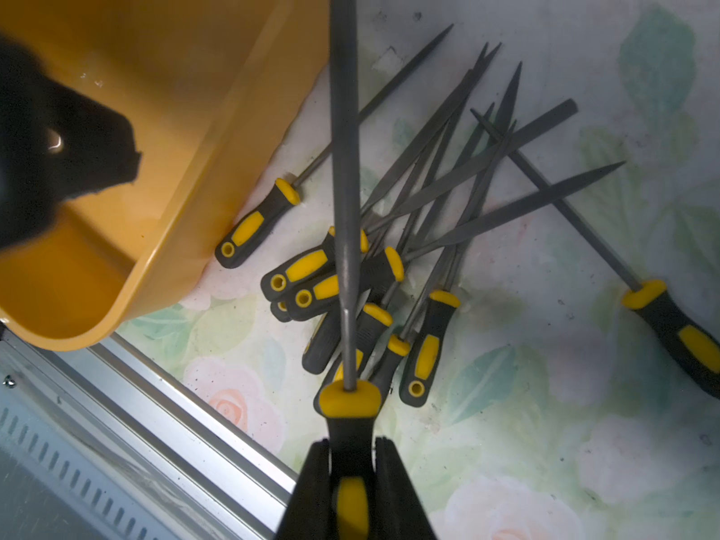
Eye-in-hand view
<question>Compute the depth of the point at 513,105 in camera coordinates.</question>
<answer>16.4 centimetres</answer>
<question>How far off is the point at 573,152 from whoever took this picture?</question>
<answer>16.2 centimetres</answer>
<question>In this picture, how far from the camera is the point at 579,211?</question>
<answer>16.3 centimetres</answer>
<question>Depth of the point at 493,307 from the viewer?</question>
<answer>17.1 centimetres</answer>
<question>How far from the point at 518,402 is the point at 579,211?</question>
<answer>10.0 centimetres</answer>
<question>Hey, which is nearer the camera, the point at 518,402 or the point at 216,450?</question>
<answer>the point at 518,402</answer>
